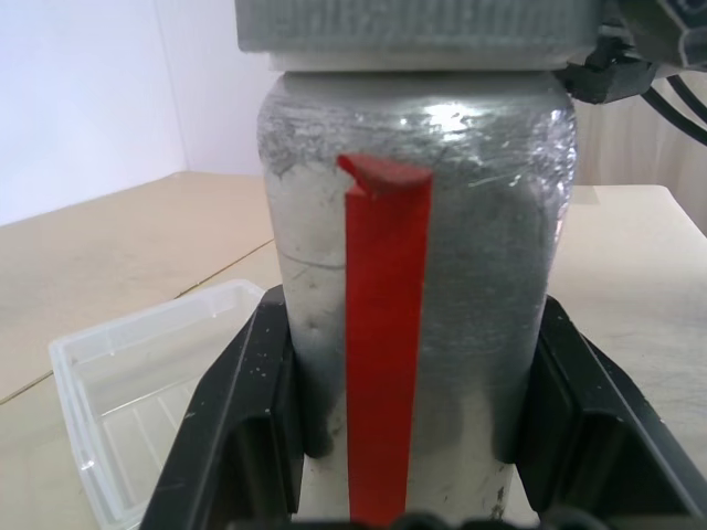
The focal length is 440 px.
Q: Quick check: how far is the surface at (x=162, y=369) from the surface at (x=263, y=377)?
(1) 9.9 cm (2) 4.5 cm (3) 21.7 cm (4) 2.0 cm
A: 3
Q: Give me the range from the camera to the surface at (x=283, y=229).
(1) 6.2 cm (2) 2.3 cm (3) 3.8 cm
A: 1
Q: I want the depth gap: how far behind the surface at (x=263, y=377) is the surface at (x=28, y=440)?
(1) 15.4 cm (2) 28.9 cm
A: 1
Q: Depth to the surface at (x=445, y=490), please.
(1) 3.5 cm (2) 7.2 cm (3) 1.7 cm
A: 2
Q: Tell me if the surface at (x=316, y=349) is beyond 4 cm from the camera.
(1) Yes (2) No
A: 1
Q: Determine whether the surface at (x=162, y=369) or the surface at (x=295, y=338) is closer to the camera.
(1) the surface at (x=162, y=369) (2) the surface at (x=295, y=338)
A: 2
